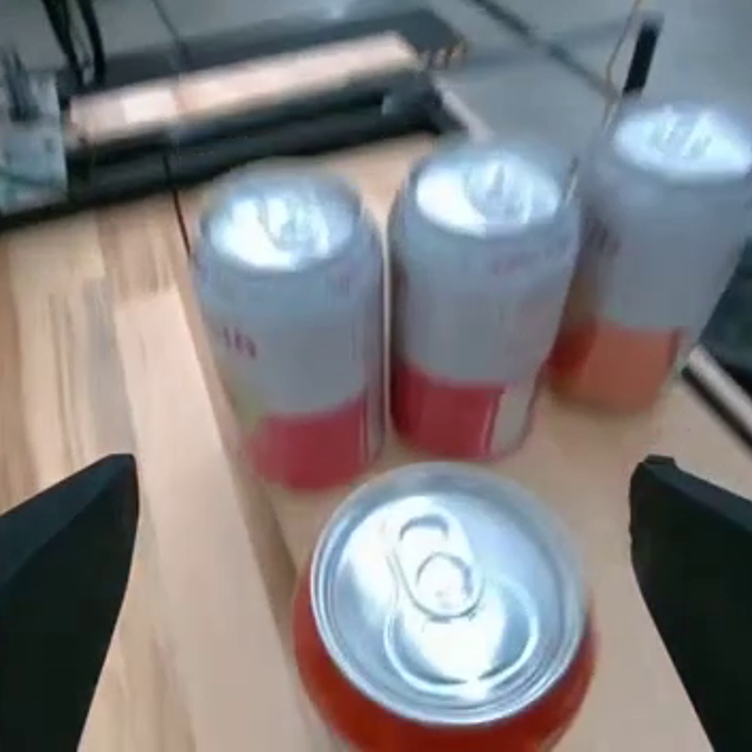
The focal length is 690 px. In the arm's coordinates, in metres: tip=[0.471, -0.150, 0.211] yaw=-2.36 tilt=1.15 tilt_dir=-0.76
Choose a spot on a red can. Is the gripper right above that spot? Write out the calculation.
Red can: at (444, 603)
Going straight down, the gripper lands at: (388, 667)
Gap right in the picture ~ 0.014 m
Gap up in the picture ~ 0.014 m
Picture right, in the arm's axes = (cos(yaw), sin(yaw)) = (cos(-2.36), sin(-2.36)) = (-0.710, -0.704)
Picture up, in the arm's axes = (-sin(yaw), cos(yaw)) = (0.704, -0.710)
Move = gap right * picture right + gap up * picture up = 0.014 * (-0.710, -0.704) + 0.014 * (0.704, -0.710) = (0.000, -0.020) m
Goal = tip + move = (0.471, -0.150) + (0.000, -0.020) = (0.471, -0.170) m
Length of the move = sqrt(0.000**2 + (-0.020)**2) = 0.02000 m
Lined up (within 0.02 m)? 0.02000 >= 0.02, so no
